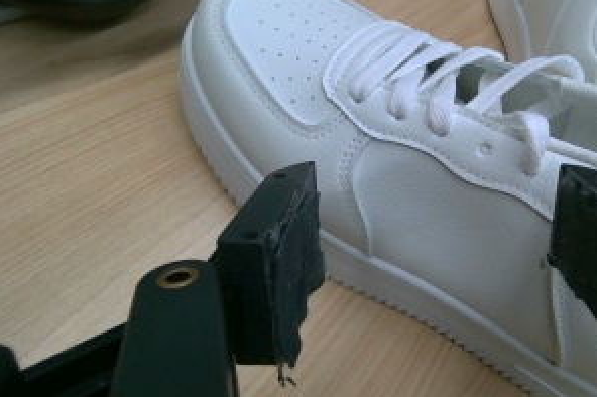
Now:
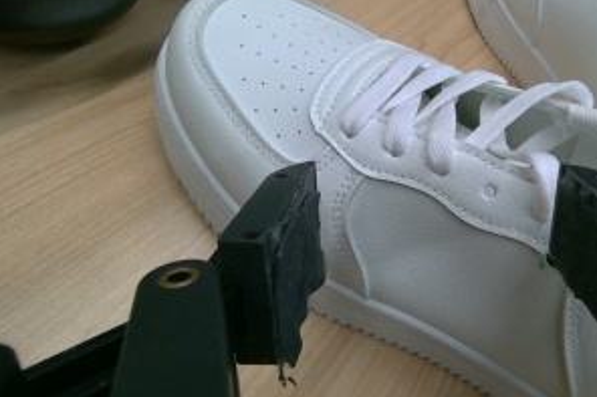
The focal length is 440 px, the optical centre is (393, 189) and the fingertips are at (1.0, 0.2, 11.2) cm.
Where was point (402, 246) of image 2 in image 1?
[403, 203]
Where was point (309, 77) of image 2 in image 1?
[322, 50]
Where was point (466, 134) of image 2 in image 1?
[466, 102]
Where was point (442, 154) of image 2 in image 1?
[442, 116]
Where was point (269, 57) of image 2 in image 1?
[286, 32]
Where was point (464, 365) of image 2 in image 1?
[461, 326]
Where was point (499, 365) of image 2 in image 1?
[493, 323]
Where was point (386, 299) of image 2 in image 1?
[387, 256]
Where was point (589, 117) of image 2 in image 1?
[580, 89]
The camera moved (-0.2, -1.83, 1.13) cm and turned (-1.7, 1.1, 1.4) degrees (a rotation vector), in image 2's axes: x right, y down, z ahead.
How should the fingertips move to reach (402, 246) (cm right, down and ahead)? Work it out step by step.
Same point in image 1: (403, 203)
Lens distortion: small
Corrected for the turn = (403, 203) rotated by (1.7, -1.1, -1.4) degrees = (395, 190)
Shift in y = 190 - 246 = -56 px
Pixels from centre = 190 - 189 = 1 px
Depth = (focal length * move down - pixels from centre * move ahead) / shift = (440 * (-1.83) - 1 * 1.13) / (-56) = (-805.2 - 1.13) / (-56) = -806.33 / (-56) = 14.4 cm
Right of the camera = (x - centre x) * depth / focal length = (402 - 393) * 14.4 / 440 = 0.3 cm
Down from the camera = (y - centre y) * depth / focal length = (246 - 189) * 14.4 / 440 = 1.9 cm
From the fingertips = (right, down, depth) - fingertips = (0.3, 1.9, 14.4) - (1.0, 0.2, 11.2) = (-0.7, 1.7, 3.2) cm
If I closed now, would that point be between the fingertips? no
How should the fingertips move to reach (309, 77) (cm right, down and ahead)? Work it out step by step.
Same point in image 1: (322, 50)
Lens distortion: small
Corrected for the turn = (322, 50) rotated by (1.7, -1.1, -1.4) degrees = (309, 37)
Shift in y = 37 - 77 = -40 px
Pixels from centre = 37 - 189 = -152 px
Depth = (focal length * move down - pixels from centre * move ahead) / shift = (440 * (-1.83) - (-152) * 1.13) / (-40) = (-805.2 - (-171.76)) / (-40) = -633.44 / (-40) = 15.8 cm
Right of the camera = (x - centre x) * depth / focal length = (309 - 393) * 15.8 / 440 = -3.0 cm
Down from the camera = (y - centre y) * depth / focal length = (77 - 189) * 15.8 / 440 = -4.0 cm
From the fingertips = (right, down, depth) - fingertips = (-3.0, -4.0, 15.8) - (1.0, 0.2, 11.2) = (-4.0, -4.2, 4.6) cm
If I closed now, would that point be between the fingertips? no
